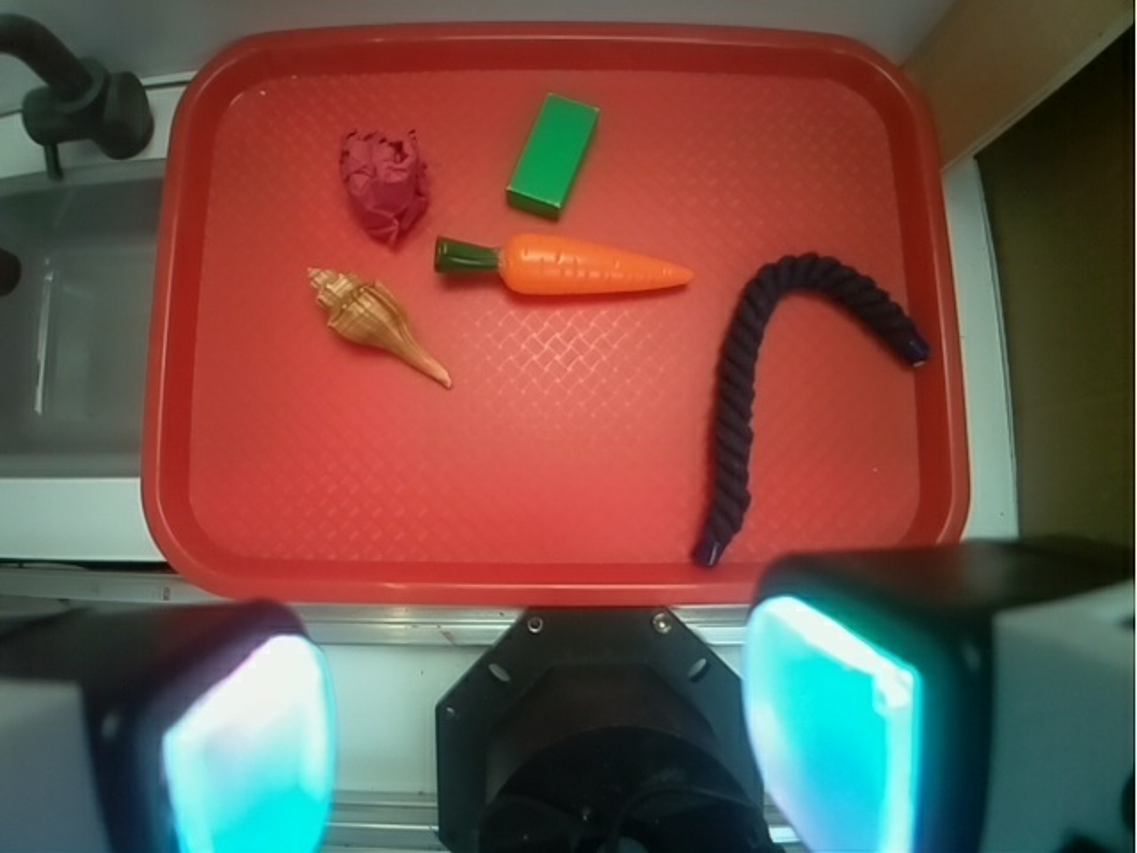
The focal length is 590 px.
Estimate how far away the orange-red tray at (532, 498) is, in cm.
29.9
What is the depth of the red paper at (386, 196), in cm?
26.7
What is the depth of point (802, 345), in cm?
29.5
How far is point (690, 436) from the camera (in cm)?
29.0
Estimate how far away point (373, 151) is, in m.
0.26
